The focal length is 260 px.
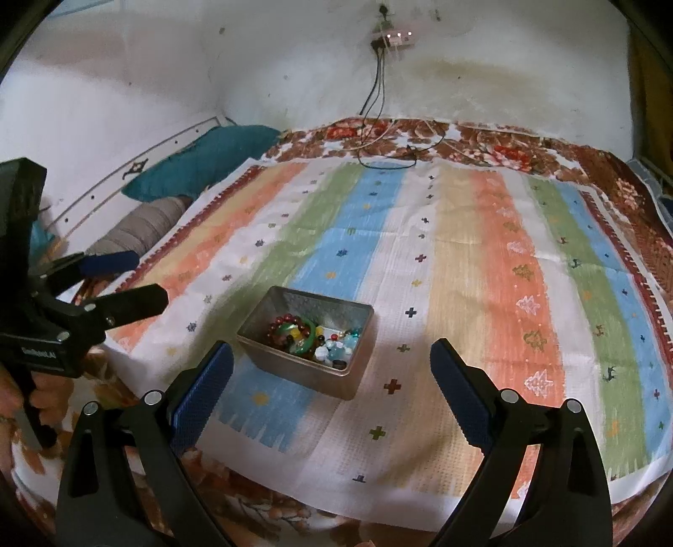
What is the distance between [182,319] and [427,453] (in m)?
0.415

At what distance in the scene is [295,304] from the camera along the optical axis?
0.341m

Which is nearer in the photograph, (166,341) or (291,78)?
(166,341)

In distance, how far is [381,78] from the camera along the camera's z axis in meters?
0.805

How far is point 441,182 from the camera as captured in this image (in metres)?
0.604

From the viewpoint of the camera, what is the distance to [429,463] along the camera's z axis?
18.8 centimetres

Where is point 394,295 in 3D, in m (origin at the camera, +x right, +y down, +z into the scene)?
(0.084, 0.030, 0.369)

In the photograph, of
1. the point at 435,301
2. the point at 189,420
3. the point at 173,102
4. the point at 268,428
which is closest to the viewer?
the point at 189,420

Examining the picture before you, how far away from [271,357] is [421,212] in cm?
41.0

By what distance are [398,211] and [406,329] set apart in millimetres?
289

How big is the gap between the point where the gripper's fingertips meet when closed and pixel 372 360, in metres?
0.187

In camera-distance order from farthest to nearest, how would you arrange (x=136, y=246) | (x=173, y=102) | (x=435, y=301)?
(x=173, y=102), (x=136, y=246), (x=435, y=301)

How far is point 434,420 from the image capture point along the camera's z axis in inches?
8.78

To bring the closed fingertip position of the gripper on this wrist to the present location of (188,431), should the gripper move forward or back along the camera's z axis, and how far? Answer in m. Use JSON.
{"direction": "back", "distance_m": 0.065}

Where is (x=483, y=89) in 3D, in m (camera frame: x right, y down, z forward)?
(0.561, -0.708, 0.677)

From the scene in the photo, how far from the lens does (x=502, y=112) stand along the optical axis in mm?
705

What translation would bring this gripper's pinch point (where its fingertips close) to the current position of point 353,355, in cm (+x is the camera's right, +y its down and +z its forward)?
(1.5, 3.9, 10.8)

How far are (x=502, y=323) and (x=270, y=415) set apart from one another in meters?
0.318

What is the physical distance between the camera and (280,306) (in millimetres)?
350

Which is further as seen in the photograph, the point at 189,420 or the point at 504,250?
the point at 504,250

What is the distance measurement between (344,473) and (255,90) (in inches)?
55.74

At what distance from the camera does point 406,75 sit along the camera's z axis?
2.491ft

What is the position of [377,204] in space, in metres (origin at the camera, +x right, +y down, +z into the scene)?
(0.095, -0.159, 0.567)

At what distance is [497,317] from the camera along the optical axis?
307mm

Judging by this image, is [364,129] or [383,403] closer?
[383,403]

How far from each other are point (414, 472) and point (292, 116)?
4.277ft

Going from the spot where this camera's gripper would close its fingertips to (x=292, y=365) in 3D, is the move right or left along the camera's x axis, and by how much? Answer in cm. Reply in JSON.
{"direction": "left", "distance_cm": 4.6}
